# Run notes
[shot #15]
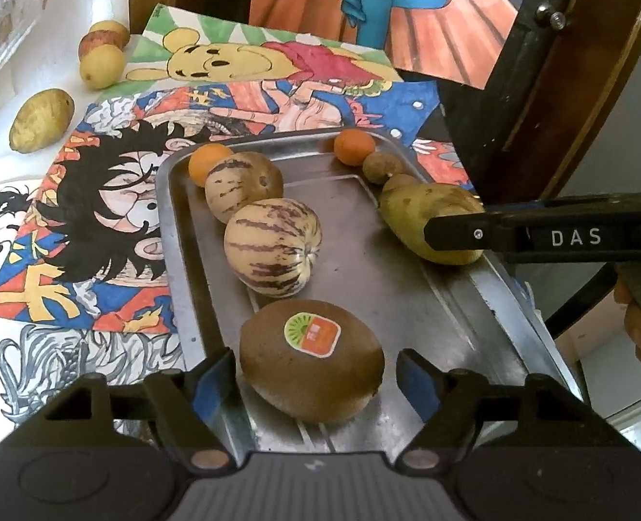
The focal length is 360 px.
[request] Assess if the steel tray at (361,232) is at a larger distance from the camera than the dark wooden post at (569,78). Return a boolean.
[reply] false
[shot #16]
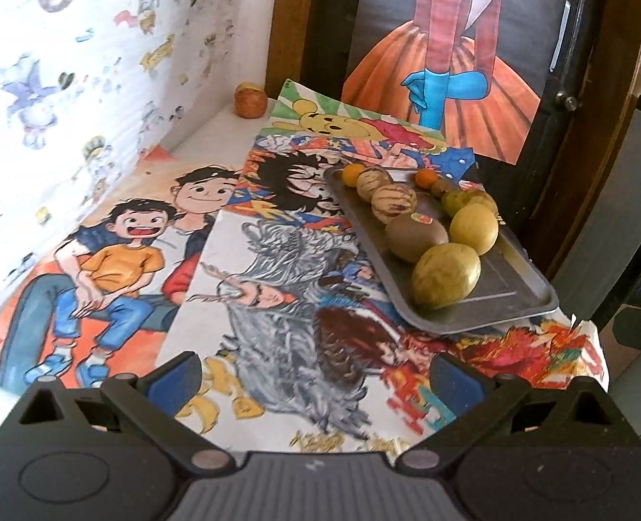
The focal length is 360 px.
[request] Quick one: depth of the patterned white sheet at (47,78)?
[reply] 17.7 cm
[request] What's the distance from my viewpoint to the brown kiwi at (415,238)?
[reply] 32.5 cm
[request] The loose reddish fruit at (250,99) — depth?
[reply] 61.8 cm
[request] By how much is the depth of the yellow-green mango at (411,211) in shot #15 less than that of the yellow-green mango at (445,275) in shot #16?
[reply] 7.0 cm
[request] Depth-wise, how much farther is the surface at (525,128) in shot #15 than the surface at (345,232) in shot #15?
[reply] 55.7 cm
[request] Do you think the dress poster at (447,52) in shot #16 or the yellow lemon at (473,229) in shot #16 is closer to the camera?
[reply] the yellow lemon
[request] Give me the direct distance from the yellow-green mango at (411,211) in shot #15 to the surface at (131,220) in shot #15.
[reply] 18.0 cm
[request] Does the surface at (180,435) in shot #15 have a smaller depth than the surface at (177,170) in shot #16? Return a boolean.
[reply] true
